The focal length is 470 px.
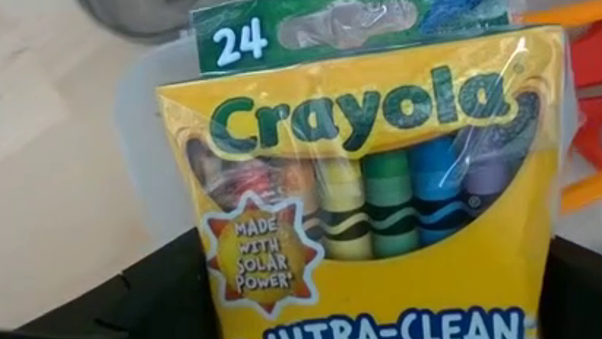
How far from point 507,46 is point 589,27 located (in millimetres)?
114

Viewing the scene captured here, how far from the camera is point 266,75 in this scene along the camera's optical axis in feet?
0.26

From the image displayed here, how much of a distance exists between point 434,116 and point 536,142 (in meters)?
0.02

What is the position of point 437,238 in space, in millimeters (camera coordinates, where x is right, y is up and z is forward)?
(22, -11, 76)

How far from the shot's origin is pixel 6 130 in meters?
0.15

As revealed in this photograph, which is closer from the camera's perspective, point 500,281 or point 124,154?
point 500,281

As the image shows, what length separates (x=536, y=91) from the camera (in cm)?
7.2

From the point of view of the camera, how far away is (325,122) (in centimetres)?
7.6

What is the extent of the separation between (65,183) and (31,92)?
31 mm

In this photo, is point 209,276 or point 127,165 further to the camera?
point 127,165

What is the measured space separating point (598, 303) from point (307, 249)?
4.5cm

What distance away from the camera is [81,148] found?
15.6 centimetres

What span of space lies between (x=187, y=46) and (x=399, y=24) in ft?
0.29

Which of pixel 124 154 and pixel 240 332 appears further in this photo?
pixel 124 154

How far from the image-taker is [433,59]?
0.239ft

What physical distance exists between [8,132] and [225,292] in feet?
0.37

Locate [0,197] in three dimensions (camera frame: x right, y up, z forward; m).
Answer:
(-0.096, -0.009, 0.154)

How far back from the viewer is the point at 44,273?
0.508 feet

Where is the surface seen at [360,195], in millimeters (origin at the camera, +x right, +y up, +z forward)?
(10, -4, 77)

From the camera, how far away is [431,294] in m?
0.08

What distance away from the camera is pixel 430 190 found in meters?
0.07
